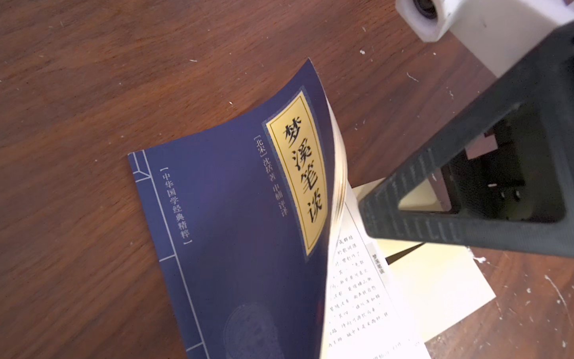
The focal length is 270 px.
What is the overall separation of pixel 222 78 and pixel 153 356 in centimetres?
17.6

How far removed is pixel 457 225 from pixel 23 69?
26.5cm

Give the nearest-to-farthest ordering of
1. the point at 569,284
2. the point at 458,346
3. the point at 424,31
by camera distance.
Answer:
the point at 424,31
the point at 458,346
the point at 569,284

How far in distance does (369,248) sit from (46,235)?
19.2 centimetres

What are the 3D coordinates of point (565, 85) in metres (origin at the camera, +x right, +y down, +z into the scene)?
(0.087, -0.027, 0.078)

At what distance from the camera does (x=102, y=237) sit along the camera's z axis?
16.2 centimetres

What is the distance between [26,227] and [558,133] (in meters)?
0.25

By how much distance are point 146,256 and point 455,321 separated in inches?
8.06

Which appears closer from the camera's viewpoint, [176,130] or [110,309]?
[110,309]

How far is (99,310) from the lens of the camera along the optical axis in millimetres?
147

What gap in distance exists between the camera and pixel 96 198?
0.559 feet

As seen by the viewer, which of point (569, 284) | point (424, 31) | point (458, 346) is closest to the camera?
point (424, 31)

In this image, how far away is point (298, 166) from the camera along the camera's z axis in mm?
162

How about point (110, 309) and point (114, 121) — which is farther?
point (114, 121)

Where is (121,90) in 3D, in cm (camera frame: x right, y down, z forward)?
(-11.0, -5.5, 20.1)

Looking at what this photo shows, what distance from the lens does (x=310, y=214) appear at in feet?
0.47

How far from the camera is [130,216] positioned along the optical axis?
0.17m

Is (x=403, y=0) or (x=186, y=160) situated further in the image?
(x=186, y=160)

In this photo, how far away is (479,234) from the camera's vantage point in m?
0.09

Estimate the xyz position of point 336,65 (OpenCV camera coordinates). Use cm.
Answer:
(4.4, -9.0, 23.7)

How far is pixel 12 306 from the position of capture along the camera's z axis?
145 mm

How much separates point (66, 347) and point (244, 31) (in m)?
0.23

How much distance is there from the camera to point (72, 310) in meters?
0.15
